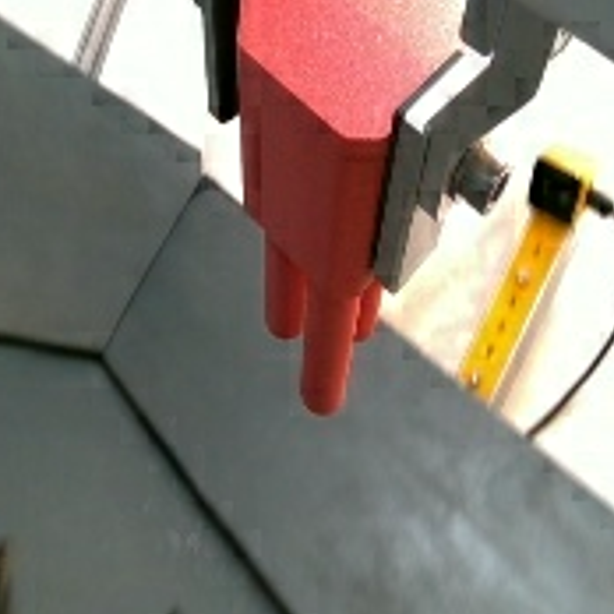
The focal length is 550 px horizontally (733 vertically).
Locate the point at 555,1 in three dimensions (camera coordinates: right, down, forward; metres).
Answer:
(0.031, -0.029, 0.070)

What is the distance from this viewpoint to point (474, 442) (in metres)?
0.425

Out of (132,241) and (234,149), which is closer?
(132,241)

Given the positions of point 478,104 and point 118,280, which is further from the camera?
point 118,280

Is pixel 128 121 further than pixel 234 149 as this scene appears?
No

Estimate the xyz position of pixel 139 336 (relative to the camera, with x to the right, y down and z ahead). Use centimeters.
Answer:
(-15.3, 2.0, 49.8)

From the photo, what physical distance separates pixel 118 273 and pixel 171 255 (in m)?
0.061

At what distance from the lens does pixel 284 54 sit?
0.394 feet

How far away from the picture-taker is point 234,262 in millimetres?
548

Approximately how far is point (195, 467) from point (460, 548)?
0.193 metres

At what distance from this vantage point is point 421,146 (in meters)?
0.103

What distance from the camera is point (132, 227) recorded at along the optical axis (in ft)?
1.766

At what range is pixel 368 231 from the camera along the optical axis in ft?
0.397

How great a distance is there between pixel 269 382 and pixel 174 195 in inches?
8.90

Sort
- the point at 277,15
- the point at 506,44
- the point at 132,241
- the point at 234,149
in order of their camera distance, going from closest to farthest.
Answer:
the point at 506,44
the point at 277,15
the point at 132,241
the point at 234,149

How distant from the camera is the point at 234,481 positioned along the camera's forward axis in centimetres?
41.0

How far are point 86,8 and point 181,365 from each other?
0.773 meters

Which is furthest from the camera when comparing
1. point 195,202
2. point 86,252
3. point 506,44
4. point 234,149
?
point 234,149

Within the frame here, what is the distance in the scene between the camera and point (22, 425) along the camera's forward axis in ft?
1.166

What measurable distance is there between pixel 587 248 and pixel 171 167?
42.6cm

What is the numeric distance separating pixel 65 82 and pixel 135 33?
0.525 metres

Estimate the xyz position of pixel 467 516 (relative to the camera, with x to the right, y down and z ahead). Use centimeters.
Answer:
(11.1, 10.9, 39.2)

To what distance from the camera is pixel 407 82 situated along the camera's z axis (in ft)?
0.382
